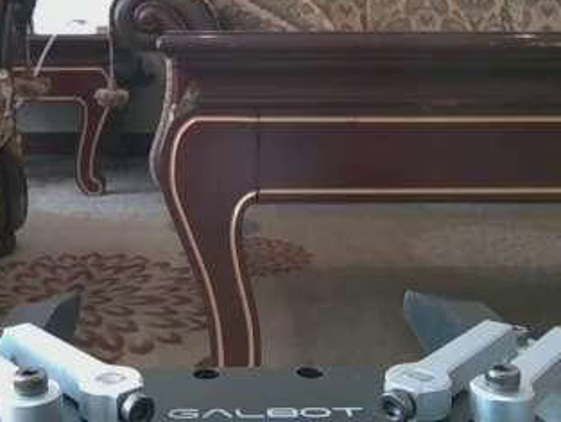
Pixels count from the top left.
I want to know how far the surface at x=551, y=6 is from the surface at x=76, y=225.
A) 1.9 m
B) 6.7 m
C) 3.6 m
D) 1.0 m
A
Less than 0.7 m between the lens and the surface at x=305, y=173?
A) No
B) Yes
A
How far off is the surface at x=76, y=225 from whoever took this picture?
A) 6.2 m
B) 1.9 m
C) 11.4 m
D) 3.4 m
B
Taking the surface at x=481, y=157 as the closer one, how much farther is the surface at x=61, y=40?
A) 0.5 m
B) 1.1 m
B
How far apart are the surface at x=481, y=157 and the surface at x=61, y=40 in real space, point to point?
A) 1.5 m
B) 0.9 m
A
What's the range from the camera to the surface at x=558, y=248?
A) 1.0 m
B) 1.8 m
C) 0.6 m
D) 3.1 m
B
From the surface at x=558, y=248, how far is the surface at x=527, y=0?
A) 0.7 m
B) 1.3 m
B
